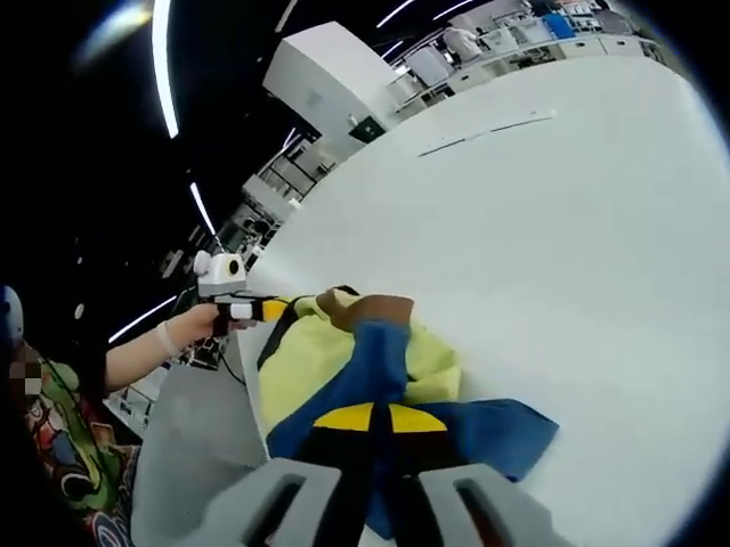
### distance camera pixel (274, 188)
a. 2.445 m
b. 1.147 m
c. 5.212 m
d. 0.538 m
c

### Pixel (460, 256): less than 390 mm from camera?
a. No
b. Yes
b

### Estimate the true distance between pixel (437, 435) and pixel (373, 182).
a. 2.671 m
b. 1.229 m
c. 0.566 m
c

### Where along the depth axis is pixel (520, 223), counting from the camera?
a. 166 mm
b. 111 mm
a

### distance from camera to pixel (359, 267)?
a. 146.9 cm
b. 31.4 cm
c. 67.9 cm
b

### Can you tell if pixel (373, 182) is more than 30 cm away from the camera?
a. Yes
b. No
a

